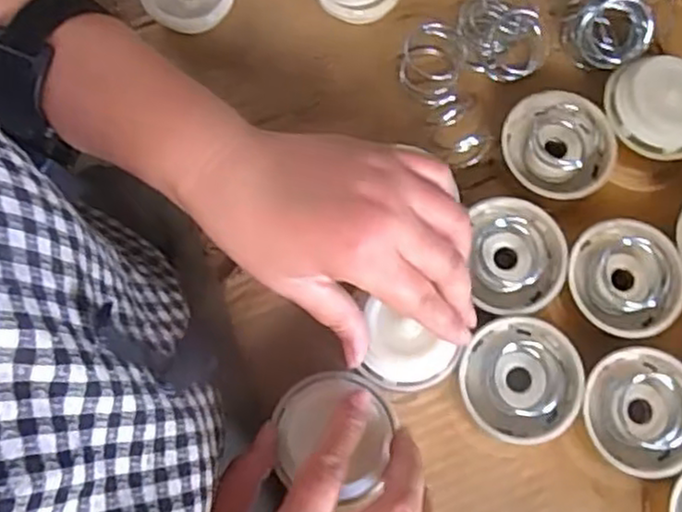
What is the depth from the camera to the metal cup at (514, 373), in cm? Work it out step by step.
Edge pixels: (523, 316), (523, 445)
Physical span parallel to the image plane ~ 7.2 cm
Span in the image = 445 - 316 = 129 px
Focal length ~ 690 px
Distance from the camera = focal length * physical span / span in the image = 690 * 7.2 / 129 = 38.5 cm
